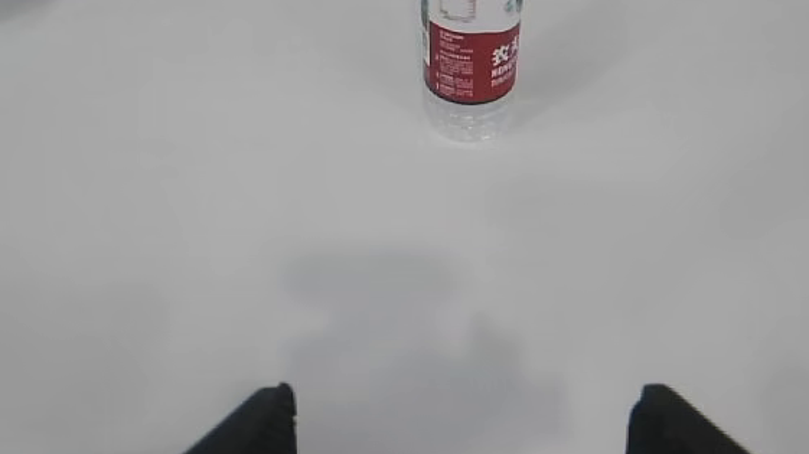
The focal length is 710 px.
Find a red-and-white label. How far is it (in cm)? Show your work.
Position in the image: (472, 13)
Edge pixels: (422, 29), (518, 36)
Span in the image = √((518 − 422)² + (36 − 29)²) = 96 px
True span ≈ 6.0 cm
Depth = focal length × true span ÷ span in the image = 710 × 6.0 ÷ 96 = 44.4 cm
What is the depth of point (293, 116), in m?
0.508
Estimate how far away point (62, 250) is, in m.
0.431
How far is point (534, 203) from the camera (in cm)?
45.9
